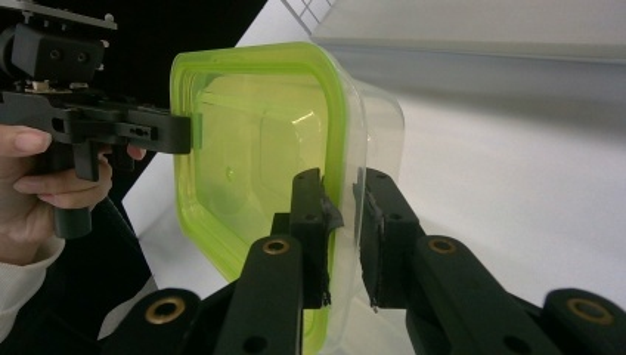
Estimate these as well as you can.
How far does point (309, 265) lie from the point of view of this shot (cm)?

About 7.7 centimetres.

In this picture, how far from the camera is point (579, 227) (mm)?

About 149 millimetres.

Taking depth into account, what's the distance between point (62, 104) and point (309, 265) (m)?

About 0.197 metres.

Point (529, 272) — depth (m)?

About 0.153 metres.

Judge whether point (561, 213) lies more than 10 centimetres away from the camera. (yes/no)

Yes.

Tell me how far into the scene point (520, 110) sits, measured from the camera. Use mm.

About 190 millimetres.

